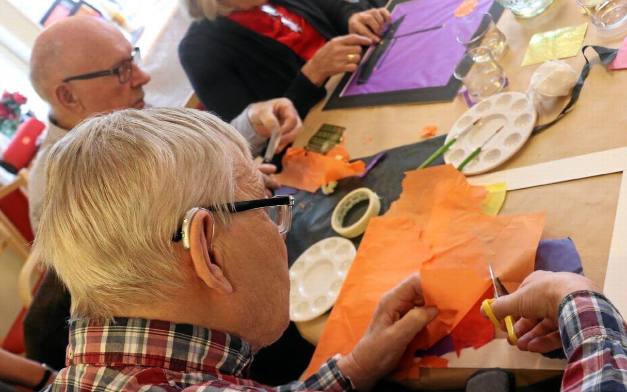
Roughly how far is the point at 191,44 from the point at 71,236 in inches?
60.2

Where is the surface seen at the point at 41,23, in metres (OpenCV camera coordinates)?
(-1.94, -1.23, 3.59)

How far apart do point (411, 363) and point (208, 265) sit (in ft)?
1.53

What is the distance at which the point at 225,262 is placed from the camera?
2.45 ft

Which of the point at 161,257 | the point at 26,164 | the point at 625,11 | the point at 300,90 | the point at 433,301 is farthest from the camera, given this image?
the point at 26,164

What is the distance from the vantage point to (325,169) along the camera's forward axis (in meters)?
1.45

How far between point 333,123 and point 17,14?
2.94 meters

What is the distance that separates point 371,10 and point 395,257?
1.08m

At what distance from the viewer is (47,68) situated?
1718 millimetres

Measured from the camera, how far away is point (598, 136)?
967 millimetres

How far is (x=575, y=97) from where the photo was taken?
3.50 feet

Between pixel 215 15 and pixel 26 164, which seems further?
pixel 26 164

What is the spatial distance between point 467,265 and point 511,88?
1.65 ft

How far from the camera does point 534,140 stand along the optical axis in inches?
42.5

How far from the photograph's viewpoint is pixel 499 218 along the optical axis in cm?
98

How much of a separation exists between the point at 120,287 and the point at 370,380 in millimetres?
525

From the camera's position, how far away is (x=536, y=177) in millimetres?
1011

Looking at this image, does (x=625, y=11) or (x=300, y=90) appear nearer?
(x=625, y=11)

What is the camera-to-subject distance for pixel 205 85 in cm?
208

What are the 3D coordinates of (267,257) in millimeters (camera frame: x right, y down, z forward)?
(-74, 98, 804)

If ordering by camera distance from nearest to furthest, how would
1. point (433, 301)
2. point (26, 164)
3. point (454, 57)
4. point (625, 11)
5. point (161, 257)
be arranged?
point (161, 257), point (433, 301), point (625, 11), point (454, 57), point (26, 164)

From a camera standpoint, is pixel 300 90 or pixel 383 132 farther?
pixel 300 90

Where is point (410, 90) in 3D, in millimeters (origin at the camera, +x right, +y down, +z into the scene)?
(267, -293, 1443)
